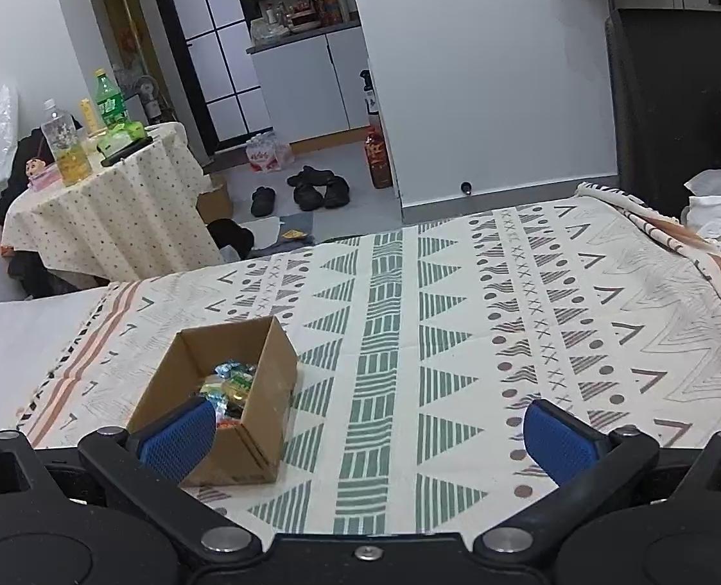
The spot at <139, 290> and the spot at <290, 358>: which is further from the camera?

the spot at <139, 290>

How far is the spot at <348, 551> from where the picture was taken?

The depth is 5.6cm.

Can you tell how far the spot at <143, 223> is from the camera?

Depth: 110.4cm.

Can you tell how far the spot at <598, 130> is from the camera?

Around 161.2cm.

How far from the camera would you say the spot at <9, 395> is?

Roughly 75.3cm.

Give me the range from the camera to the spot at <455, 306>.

The camera is 67.1cm from the spot at <455, 306>.

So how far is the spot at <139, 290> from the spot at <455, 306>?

~69.2cm

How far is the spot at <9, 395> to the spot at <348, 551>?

About 100.4cm.

